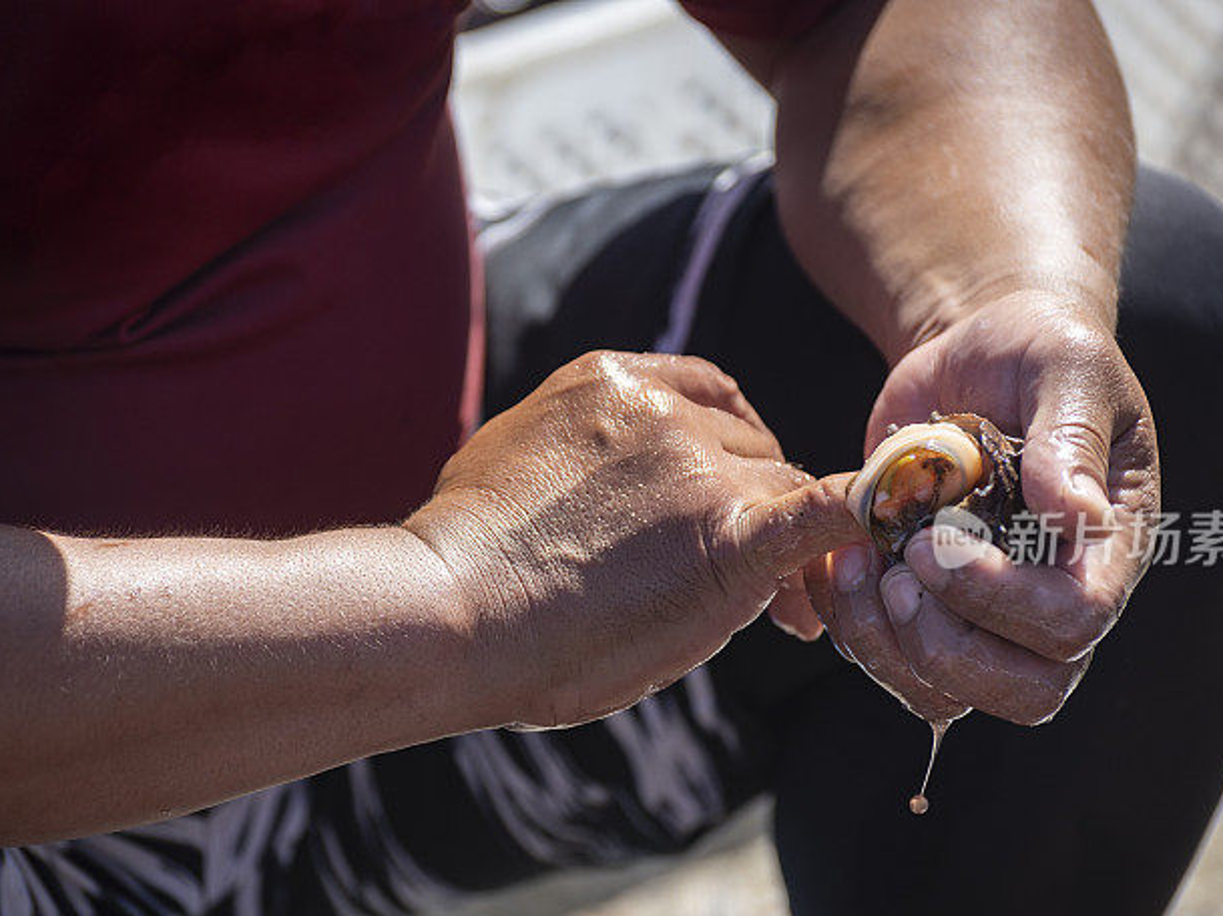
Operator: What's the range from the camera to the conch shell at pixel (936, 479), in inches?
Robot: 27.0 inches
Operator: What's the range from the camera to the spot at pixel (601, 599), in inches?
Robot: 27.0 inches
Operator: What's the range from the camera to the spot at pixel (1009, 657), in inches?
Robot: 26.7 inches
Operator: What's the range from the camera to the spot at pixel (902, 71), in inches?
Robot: 32.4 inches
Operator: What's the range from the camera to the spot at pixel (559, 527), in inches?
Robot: 27.1 inches
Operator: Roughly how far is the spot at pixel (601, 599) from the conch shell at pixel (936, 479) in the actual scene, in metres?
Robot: 0.100 metres
